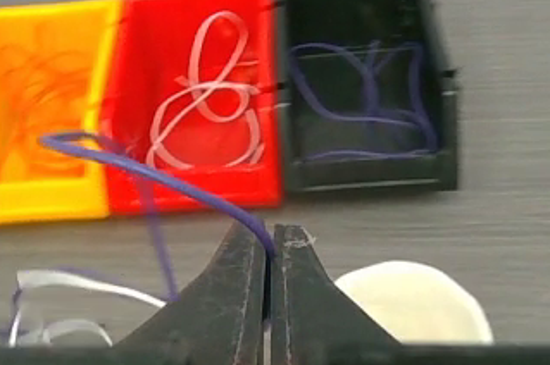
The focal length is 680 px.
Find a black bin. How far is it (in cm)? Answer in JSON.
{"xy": [368, 78], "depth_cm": 54.4}
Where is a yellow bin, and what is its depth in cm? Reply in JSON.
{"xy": [30, 73], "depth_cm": 57.9}
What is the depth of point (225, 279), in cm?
10.6
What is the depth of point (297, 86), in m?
0.542
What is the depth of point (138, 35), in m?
0.538
